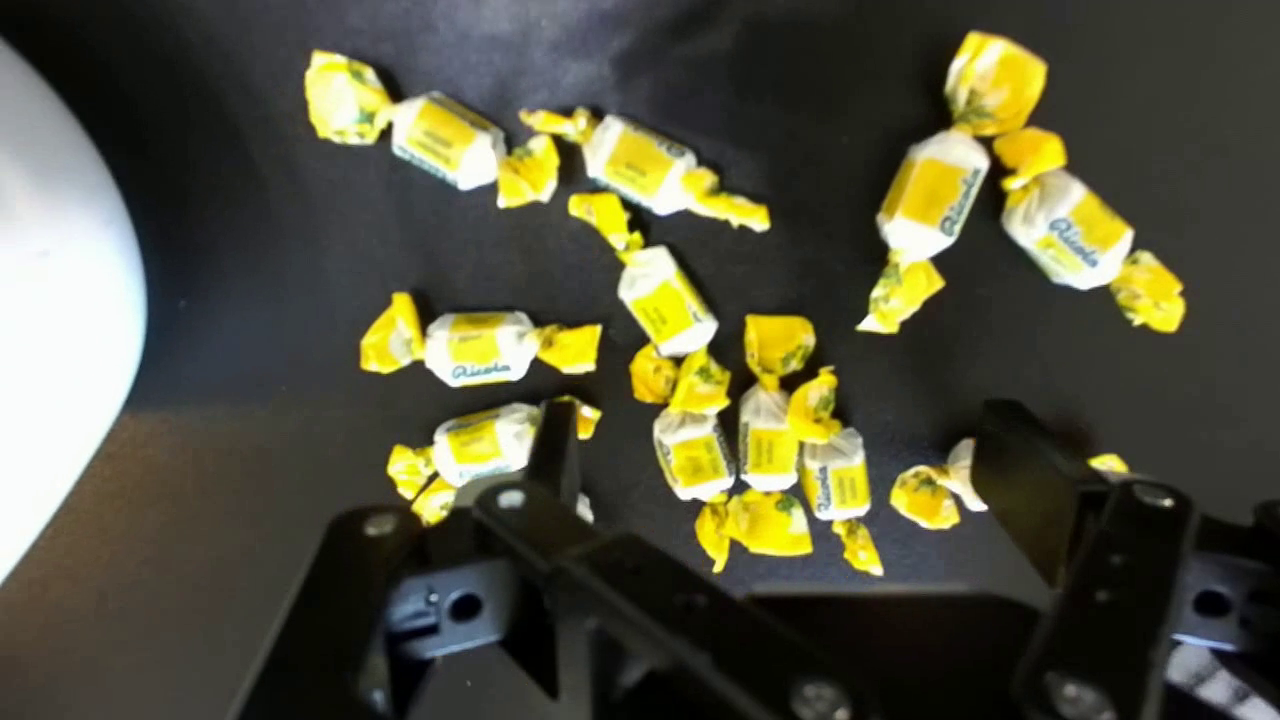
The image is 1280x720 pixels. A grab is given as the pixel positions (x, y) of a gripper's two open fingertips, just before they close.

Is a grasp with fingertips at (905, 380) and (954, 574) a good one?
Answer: Yes

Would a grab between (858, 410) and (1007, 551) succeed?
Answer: No

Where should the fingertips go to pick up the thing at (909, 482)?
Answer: [[909, 409], [922, 555]]

